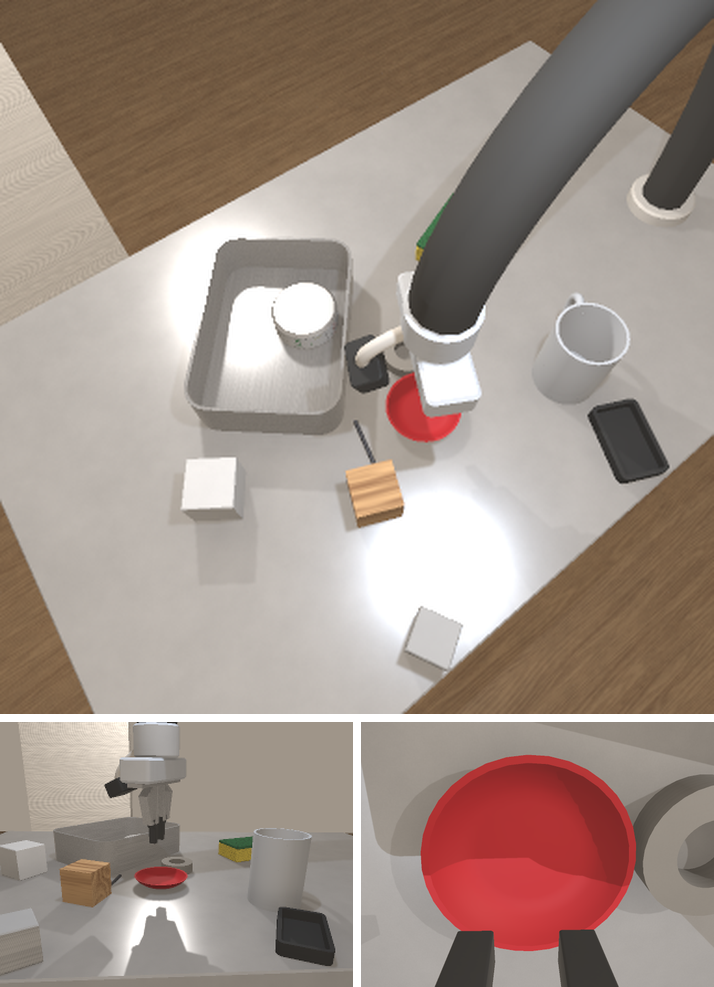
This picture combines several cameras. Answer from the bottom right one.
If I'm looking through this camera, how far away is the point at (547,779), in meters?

Approximately 0.140 meters

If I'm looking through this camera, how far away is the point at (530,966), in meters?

Approximately 0.190 meters

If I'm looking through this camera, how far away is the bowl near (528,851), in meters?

Approximately 0.158 meters

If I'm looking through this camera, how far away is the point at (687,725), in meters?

Approximately 0.144 meters

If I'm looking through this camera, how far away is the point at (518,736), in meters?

Approximately 0.141 meters

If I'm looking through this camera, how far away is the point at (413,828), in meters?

Approximately 0.154 meters

